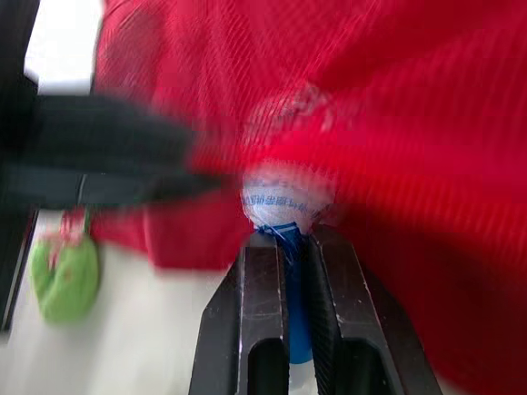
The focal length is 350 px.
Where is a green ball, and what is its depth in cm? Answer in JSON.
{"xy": [64, 288], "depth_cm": 22.6}
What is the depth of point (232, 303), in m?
0.066
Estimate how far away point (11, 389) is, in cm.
27.7
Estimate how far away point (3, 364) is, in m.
0.297
